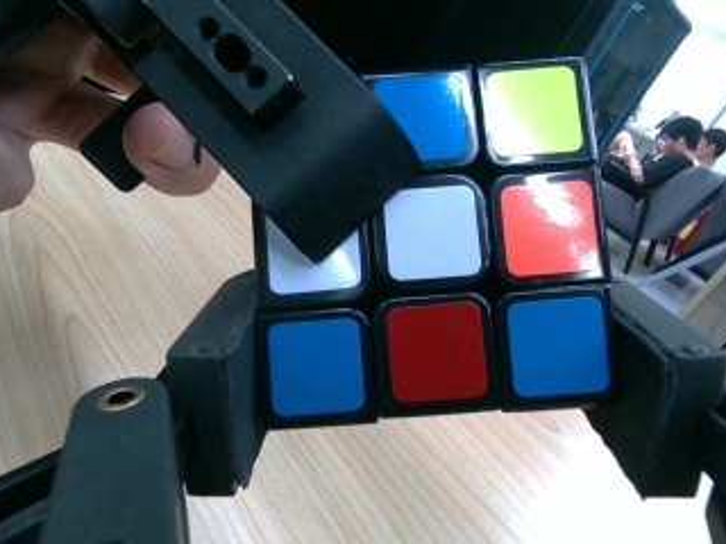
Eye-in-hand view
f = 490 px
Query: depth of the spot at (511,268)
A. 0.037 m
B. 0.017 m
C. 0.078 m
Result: C
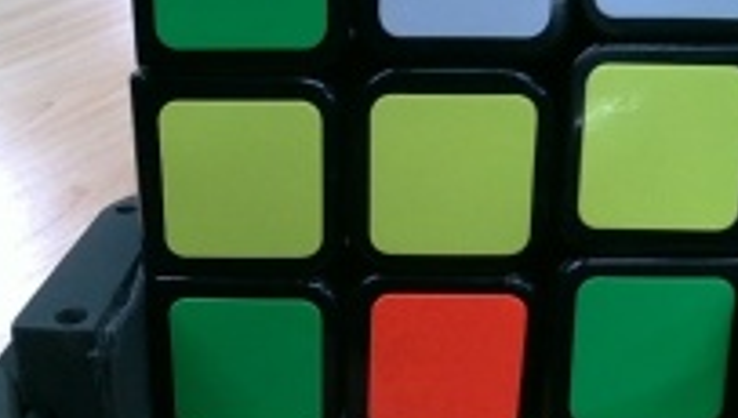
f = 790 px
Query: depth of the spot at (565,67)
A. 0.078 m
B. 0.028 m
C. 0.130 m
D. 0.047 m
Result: A
